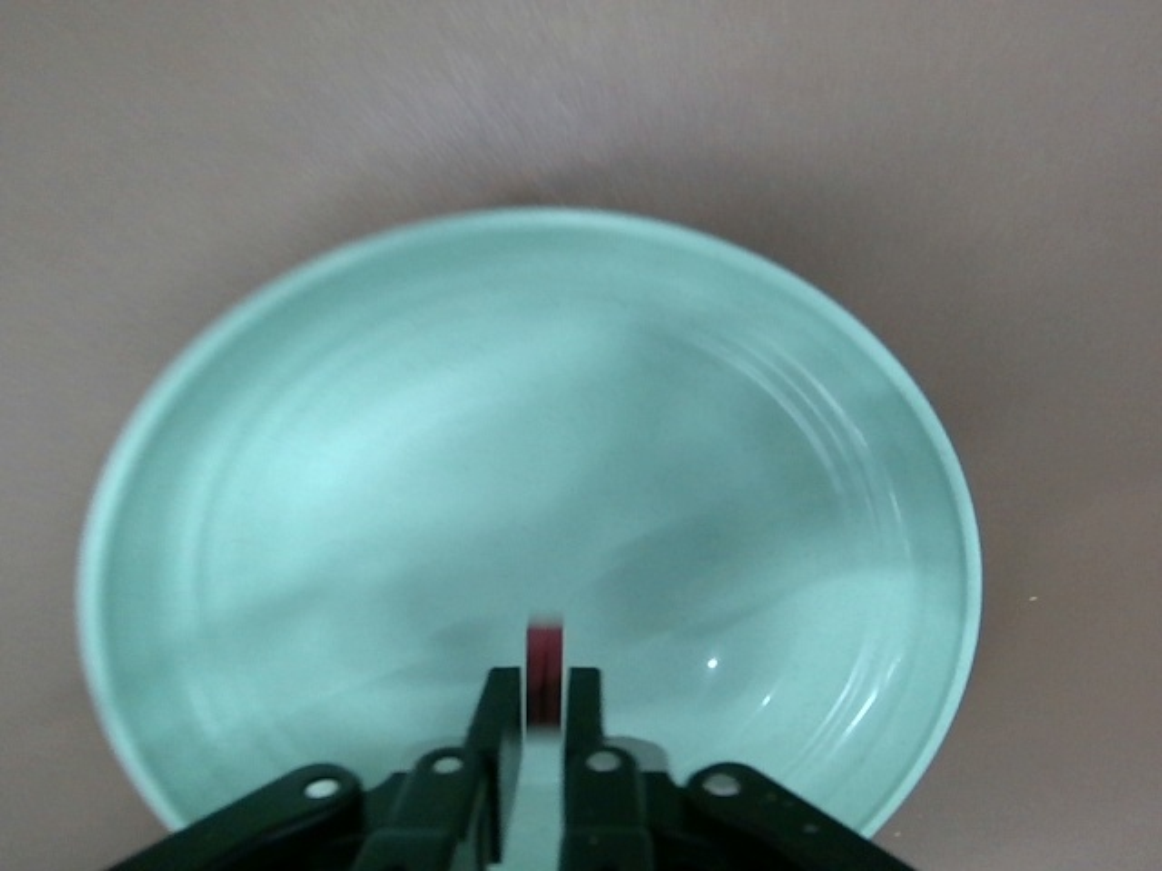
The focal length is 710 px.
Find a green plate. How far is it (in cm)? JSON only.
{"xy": [482, 421], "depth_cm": 15.6}
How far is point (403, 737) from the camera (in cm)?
18.1
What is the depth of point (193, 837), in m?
0.098
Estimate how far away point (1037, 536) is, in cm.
18.6
